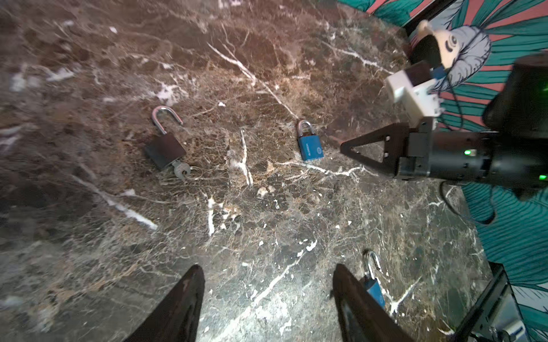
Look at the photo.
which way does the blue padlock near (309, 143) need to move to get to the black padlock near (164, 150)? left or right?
Left
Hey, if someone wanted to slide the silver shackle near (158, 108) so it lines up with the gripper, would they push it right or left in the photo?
Right
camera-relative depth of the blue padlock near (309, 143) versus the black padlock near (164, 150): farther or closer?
Farther
